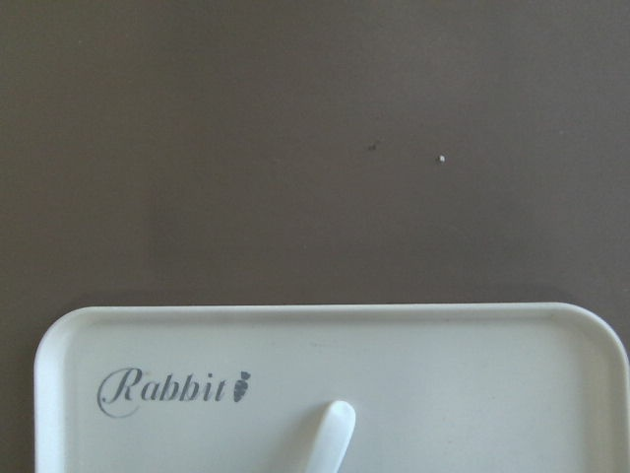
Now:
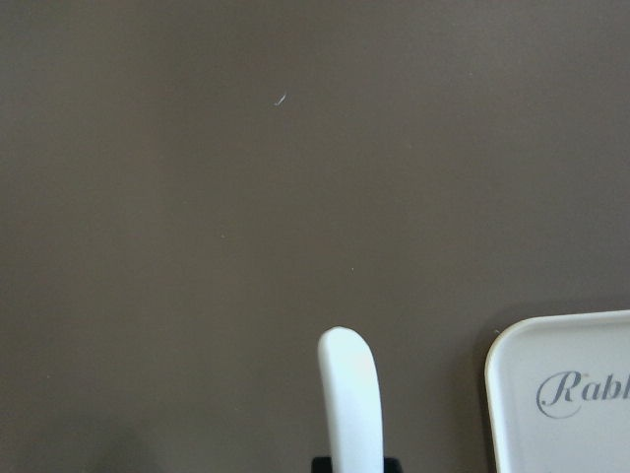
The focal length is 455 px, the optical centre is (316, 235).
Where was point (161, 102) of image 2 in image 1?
out of view
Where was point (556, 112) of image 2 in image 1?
[153, 91]
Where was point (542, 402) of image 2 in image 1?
[103, 399]
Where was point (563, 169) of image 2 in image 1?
[153, 153]
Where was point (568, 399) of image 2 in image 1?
[127, 398]
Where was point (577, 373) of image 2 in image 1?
[138, 371]
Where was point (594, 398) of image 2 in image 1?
[152, 398]
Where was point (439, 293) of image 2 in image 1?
[20, 274]
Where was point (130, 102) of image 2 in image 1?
out of view
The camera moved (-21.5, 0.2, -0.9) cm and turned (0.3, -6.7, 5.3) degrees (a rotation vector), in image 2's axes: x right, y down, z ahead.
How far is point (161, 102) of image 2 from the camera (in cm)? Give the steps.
Same point in image 1: out of view, so can't triangulate
Depth ≈ 33.4 cm
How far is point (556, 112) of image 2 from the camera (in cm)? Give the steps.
Same point in image 1: (153, 91)
Lens distortion: small
Without the rotation = (153, 91) rotated by (-0.3, 6.7, -5.3) degrees = (199, 111)
Shift in x = 199 − 556 = -357 px
Pixels from centre = 199 − 316 = -117 px
Depth = (focal length × move right − pixels from centre × move ahead) / shift = (455 × (-21.5) − (-117) × (-0.9)) / (-357) = (-9782.5 − 105.3) / (-357) = -9887.8 / (-357) = 27.7 cm
